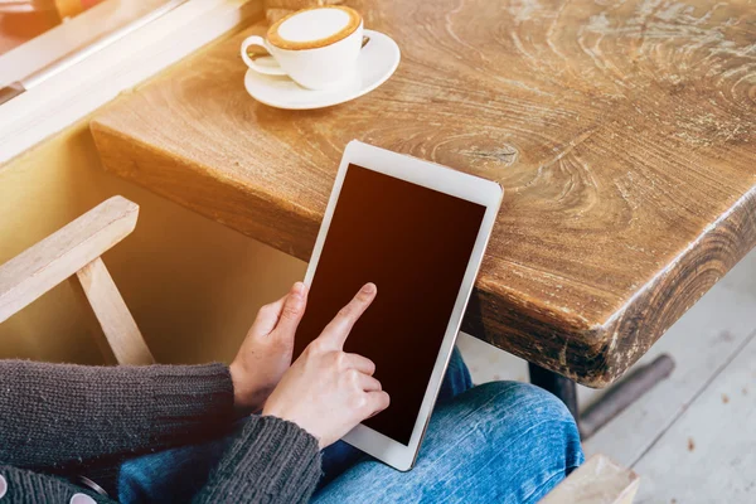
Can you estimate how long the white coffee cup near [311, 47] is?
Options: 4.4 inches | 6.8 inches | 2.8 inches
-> 4.4 inches
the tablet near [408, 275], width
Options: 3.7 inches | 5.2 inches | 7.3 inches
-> 5.2 inches
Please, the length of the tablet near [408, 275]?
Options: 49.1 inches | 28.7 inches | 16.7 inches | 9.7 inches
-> 9.7 inches
